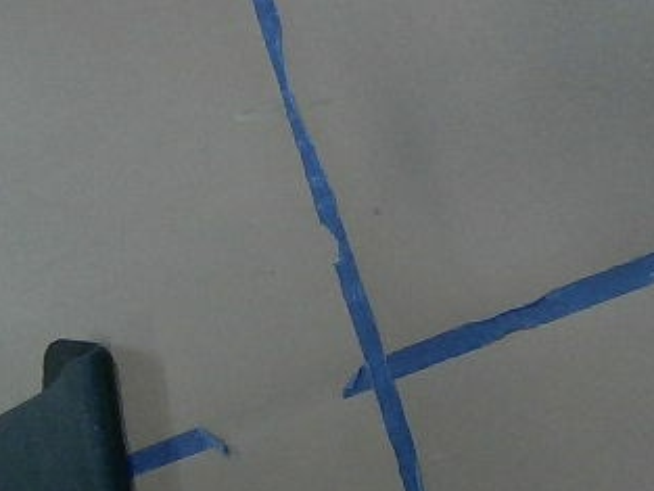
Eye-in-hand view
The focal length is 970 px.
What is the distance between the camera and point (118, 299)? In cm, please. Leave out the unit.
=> 44.6
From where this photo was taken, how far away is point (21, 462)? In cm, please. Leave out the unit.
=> 46.9
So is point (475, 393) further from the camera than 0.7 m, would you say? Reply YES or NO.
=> NO
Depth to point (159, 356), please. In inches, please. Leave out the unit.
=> 17.0
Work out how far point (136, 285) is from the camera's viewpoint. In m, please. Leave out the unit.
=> 0.439
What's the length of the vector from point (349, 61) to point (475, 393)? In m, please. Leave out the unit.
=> 0.137
